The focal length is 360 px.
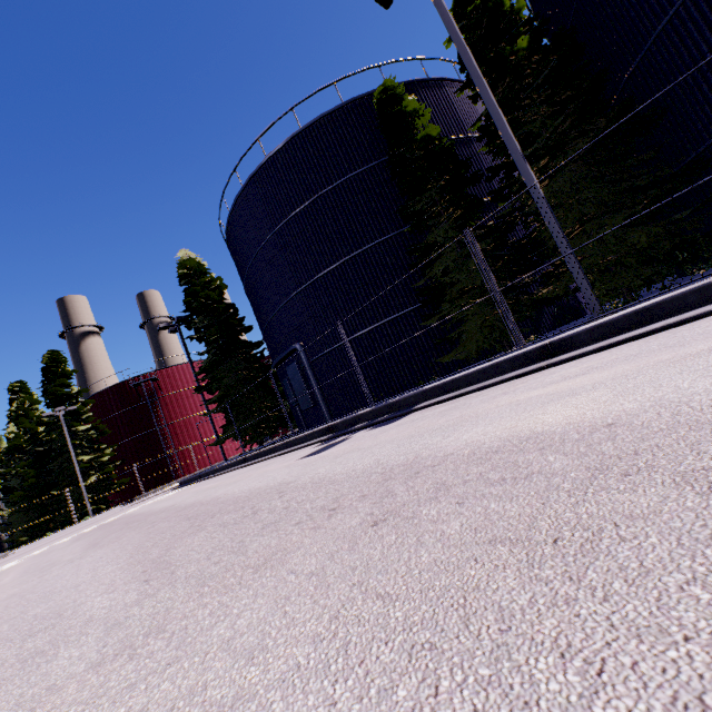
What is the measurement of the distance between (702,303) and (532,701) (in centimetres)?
442

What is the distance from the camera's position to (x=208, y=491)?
7.33 meters

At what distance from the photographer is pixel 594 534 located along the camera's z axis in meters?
0.86

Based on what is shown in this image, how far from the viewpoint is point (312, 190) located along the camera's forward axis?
1543 cm

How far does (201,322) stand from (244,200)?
954 centimetres

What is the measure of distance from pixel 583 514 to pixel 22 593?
5548mm

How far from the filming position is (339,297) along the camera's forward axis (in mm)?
15172

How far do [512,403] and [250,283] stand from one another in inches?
722

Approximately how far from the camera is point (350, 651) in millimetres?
807

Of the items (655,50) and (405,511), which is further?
(655,50)

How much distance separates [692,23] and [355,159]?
10296mm

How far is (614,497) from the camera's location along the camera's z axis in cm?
98

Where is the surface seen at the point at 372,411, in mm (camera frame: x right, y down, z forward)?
(318, 1086, 7020)

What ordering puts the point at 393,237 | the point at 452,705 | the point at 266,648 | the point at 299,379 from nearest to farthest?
the point at 452,705 → the point at 266,648 → the point at 393,237 → the point at 299,379

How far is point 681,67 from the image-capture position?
8844mm

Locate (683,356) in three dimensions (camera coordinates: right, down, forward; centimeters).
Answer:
(200, 0, 218)

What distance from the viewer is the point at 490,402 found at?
11.7 ft

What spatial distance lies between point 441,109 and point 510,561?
18.7 meters

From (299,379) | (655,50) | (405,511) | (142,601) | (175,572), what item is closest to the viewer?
(405,511)

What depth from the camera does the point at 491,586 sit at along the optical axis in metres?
0.83

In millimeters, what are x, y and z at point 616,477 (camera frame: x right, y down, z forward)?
(789, 369, 1077)

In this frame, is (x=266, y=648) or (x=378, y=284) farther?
(x=378, y=284)

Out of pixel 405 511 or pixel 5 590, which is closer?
pixel 405 511
